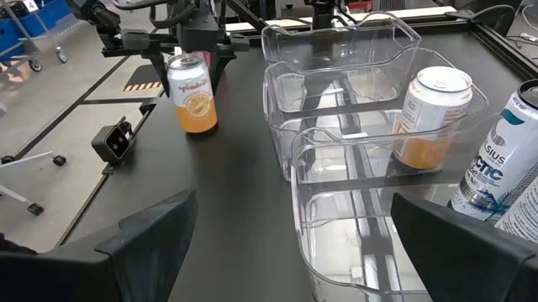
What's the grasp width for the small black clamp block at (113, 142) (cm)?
That'd be about 5.4 cm.

